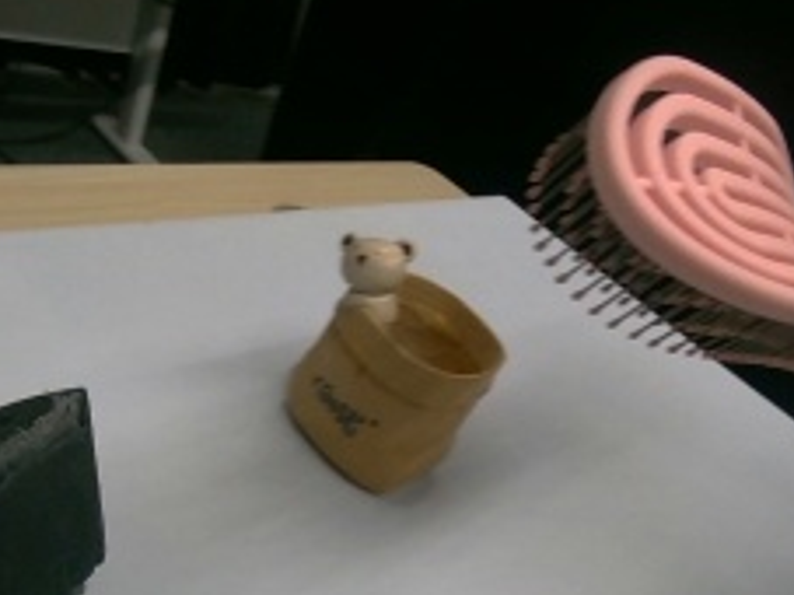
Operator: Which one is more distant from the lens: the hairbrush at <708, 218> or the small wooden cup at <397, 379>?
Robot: small wooden cup
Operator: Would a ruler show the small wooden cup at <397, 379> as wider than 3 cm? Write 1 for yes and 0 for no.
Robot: 1
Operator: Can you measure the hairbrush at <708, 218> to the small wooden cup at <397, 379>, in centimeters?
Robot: 16.6
